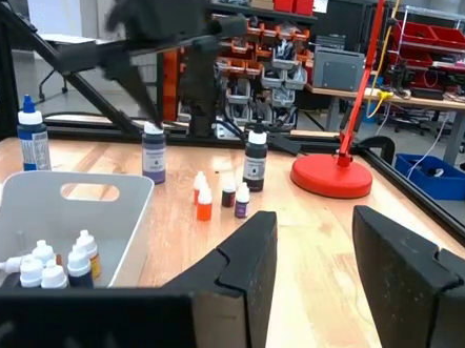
(1) Panning a tight window horizontally from the white cap @ (53,268) toward the small orange bottle @ (204,202): is that a pan to the right or left?
Solution: right
(2) A horizontal scan of the image sees the small orange bottle @ (204,202) before the white cap @ (53,268). At which edge, right or left, does the scan finish?
Solution: left
(3) Ranking the objects by how close they appear to the image's bottom edge, closest first, does the black-labelled bottle @ (256,146) rank above the white cap @ (53,268)?
Solution: no
